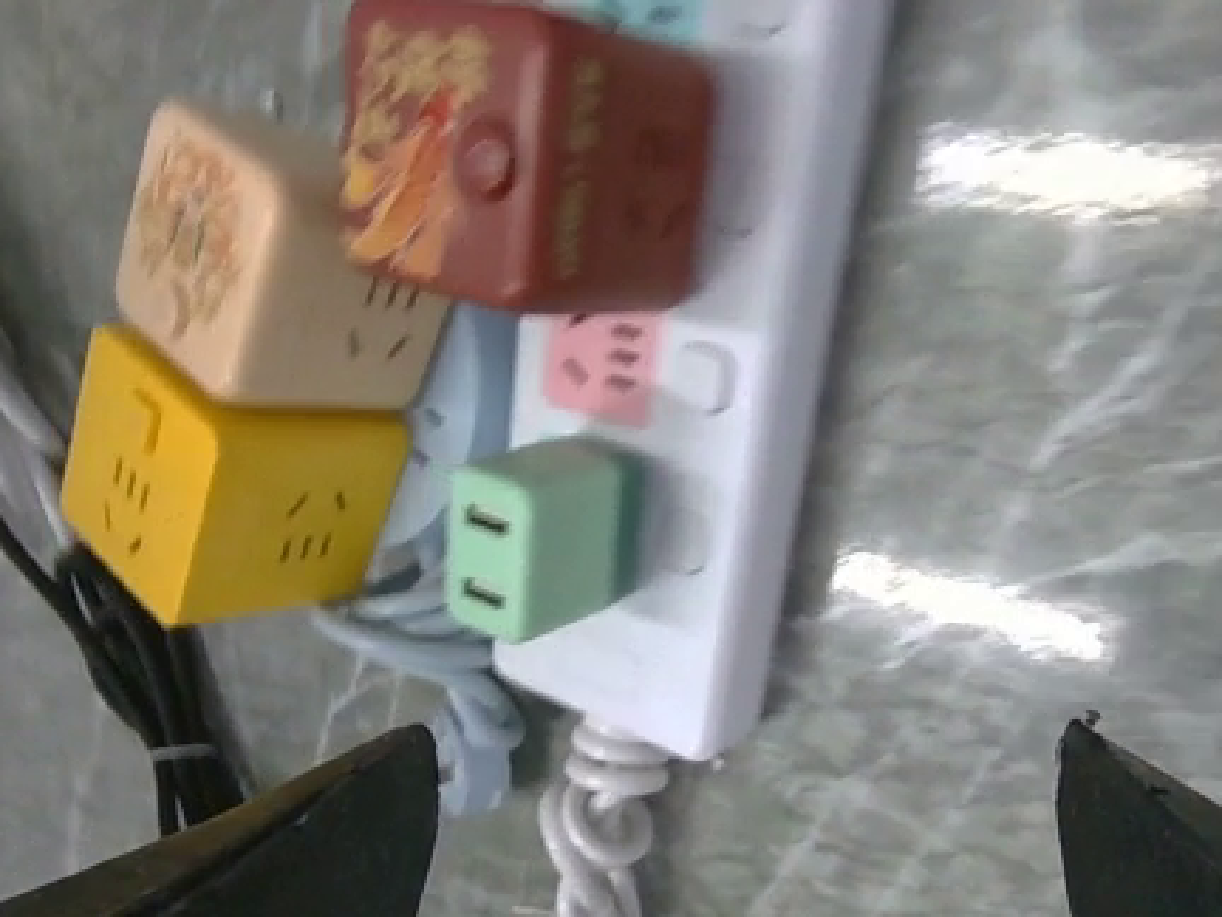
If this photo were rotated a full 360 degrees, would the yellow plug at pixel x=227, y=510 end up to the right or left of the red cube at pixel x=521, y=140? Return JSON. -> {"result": "left"}
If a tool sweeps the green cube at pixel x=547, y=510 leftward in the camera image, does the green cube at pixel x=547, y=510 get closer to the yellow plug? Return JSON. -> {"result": "yes"}
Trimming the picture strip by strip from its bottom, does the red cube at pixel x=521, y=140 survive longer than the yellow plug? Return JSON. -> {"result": "yes"}
